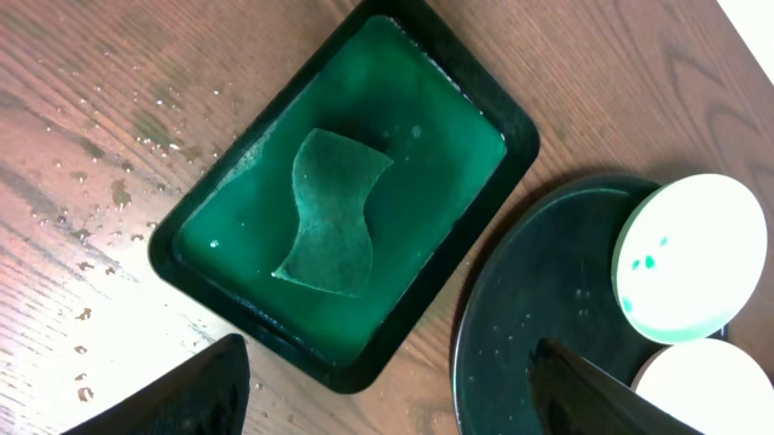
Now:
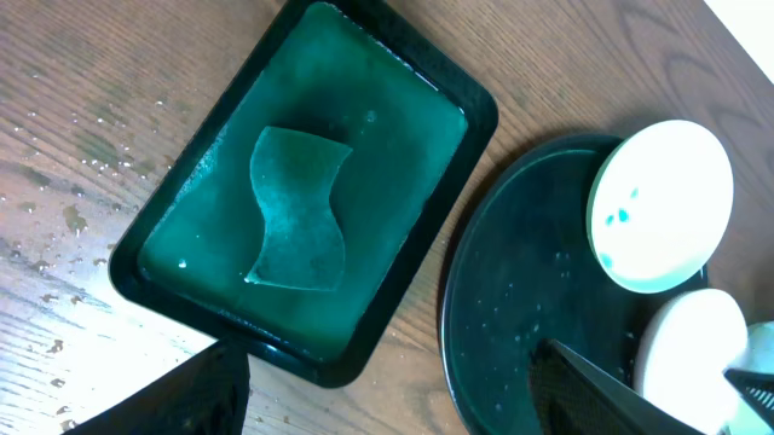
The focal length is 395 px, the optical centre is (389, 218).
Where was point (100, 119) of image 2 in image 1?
[159, 101]
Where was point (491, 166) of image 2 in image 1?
[524, 195]
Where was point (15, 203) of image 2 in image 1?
[68, 171]
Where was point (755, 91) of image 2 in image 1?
out of view
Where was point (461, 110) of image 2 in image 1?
[502, 136]
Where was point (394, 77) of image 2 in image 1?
[442, 96]
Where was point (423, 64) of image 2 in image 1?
[472, 87]
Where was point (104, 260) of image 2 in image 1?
[141, 236]
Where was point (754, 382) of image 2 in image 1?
out of view
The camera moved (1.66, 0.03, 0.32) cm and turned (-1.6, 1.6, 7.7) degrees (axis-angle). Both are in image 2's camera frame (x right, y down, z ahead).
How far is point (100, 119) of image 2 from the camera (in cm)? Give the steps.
In image 1: (159, 101)
Lens distortion: small
With the camera's turn undone = (159, 101) rotated by (1.6, -1.6, -7.7) degrees = (127, 120)
Shift in x = 127 − 100 = 27 px
Pixels from centre = 127 − 389 = -262 px
Depth = (focal length × move right − pixels from centre × move ahead) / shift = (395 × 1.66 − (-262) × 0.32) / 27 = (655.7 − (-83.84)) / 27 = 739.54 / 27 = 27.4 cm
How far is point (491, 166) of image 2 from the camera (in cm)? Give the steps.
In image 1: (524, 195)
Lens distortion: small
With the camera's turn undone = (524, 195) rotated by (1.6, -1.6, -7.7) degrees = (507, 167)
Shift in x = 507 − 491 = 16 px
Pixels from centre = 507 − 389 = 118 px
Depth = (focal length × move right − pixels from centre × move ahead) / shift = (395 × 1.66 − 118 × 0.32) / 16 = (655.7 − 37.76) / 16 = 617.94 / 16 = 38.6 cm
